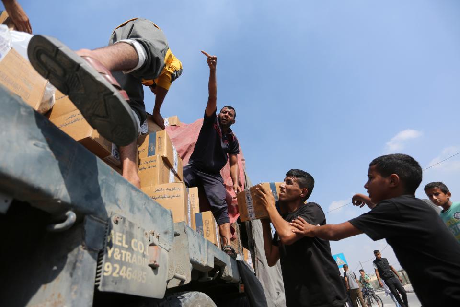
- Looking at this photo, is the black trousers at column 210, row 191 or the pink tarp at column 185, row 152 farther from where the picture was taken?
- The pink tarp
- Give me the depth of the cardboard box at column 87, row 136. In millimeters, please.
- 1317 mm
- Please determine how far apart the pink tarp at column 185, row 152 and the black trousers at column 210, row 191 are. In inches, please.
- 38.2 in
